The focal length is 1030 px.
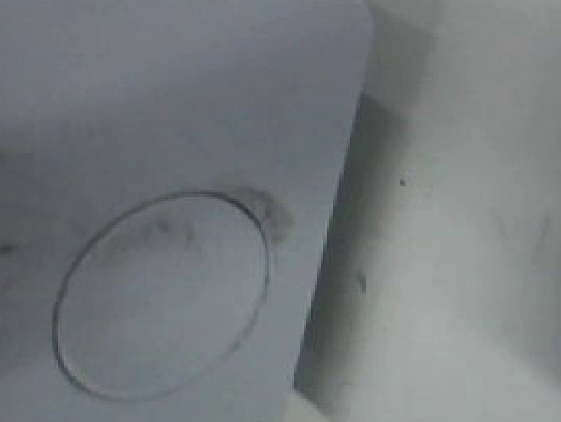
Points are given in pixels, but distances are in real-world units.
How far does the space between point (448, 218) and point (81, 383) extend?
0.208ft

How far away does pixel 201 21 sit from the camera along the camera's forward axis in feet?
0.44

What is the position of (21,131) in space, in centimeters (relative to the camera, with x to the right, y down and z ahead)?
(-3.1, -0.9, 12.4)

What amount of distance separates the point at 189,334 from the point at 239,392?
19 mm

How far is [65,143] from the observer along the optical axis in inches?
5.05

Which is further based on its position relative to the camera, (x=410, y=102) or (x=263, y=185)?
(x=410, y=102)

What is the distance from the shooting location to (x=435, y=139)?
0.17m

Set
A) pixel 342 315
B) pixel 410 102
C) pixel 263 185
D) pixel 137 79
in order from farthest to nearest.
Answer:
pixel 342 315
pixel 410 102
pixel 263 185
pixel 137 79

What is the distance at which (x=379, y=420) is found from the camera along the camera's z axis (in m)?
0.19

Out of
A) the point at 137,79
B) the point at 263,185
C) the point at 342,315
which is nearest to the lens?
the point at 137,79

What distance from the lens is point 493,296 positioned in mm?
161

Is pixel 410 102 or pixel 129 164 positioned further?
pixel 410 102

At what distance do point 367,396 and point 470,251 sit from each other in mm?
40

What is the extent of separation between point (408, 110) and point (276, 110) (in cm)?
3.4

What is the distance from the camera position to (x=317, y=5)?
0.14 m

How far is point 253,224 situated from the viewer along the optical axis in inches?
6.05

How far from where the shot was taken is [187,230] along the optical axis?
5.75 inches

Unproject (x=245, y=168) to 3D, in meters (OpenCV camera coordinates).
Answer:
(-0.005, -0.006, 0.148)

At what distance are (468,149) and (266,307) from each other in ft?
0.13

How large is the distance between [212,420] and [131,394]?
0.02 metres

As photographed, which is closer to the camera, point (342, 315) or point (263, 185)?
point (263, 185)

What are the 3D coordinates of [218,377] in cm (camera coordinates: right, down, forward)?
(-1.0, 2.7, 16.5)

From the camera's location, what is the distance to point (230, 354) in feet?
0.54
